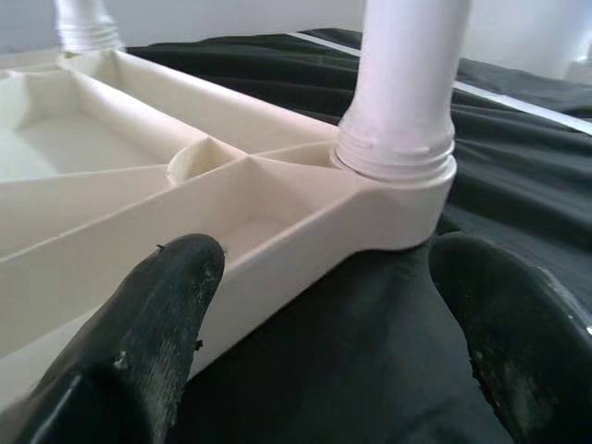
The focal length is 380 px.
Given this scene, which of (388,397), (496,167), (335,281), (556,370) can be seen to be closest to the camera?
(556,370)

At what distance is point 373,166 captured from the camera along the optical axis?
0.165 meters

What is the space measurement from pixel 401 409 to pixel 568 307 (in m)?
0.074

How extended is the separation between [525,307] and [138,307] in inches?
2.71

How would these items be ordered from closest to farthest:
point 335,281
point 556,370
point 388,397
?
point 556,370
point 388,397
point 335,281

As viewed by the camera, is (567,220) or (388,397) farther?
(567,220)

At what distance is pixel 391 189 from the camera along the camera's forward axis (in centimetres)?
16.6

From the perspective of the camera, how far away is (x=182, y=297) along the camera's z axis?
7.3 cm

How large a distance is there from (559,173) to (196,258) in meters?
0.256

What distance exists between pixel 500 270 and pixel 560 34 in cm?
106.4

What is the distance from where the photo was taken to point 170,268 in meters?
0.073

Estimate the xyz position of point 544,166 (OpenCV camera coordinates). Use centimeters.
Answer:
(17.1, -3.6, 25.1)

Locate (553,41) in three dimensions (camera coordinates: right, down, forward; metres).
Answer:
(0.605, -0.414, 0.857)

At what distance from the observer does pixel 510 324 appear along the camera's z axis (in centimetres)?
6.9

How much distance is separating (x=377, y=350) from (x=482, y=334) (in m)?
0.067

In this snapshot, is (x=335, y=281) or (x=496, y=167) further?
(x=496, y=167)

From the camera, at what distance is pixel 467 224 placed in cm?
19.8

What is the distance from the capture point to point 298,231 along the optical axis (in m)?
0.137

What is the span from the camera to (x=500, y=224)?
202 millimetres

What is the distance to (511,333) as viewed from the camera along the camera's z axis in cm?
6.8

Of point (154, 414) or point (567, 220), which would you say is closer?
point (154, 414)

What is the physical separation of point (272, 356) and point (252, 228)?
0.230ft

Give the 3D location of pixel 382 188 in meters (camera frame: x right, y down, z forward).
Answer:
(0.039, -0.013, 0.165)
